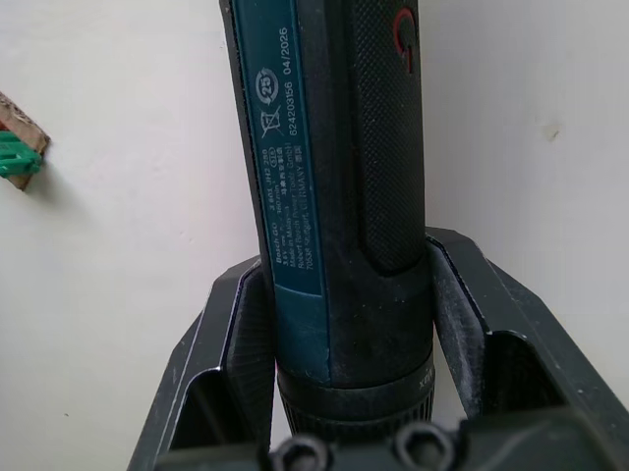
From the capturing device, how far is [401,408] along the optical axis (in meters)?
0.08

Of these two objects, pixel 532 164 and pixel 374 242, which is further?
pixel 532 164

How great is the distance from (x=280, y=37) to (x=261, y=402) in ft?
0.22

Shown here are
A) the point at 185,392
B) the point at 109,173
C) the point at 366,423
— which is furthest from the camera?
the point at 109,173

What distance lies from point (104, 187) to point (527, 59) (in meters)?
0.13

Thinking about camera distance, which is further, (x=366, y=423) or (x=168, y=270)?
(x=168, y=270)

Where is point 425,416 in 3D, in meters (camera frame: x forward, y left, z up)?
(0.082, -0.024, -0.040)

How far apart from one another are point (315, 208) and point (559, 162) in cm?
6.7

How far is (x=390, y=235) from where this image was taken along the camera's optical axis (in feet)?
0.23

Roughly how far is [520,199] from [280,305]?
0.219 ft

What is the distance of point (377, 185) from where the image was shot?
0.222 feet

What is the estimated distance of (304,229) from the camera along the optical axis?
0.07 m

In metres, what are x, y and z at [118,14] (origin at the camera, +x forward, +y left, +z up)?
(0.113, 0.059, 0.065)

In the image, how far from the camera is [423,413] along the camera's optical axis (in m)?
0.09

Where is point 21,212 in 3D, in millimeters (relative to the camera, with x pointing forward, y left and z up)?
(142, 110, 8)

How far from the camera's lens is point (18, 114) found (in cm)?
13.2

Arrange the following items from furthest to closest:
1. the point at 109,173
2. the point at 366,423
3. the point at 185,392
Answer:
the point at 109,173 → the point at 366,423 → the point at 185,392

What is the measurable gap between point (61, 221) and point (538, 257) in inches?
6.13

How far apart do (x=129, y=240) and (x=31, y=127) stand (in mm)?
52

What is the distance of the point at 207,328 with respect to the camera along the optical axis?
0.07 meters

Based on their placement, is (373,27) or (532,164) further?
(532,164)

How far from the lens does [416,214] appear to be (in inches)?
2.88

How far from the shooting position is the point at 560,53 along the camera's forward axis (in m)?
0.09
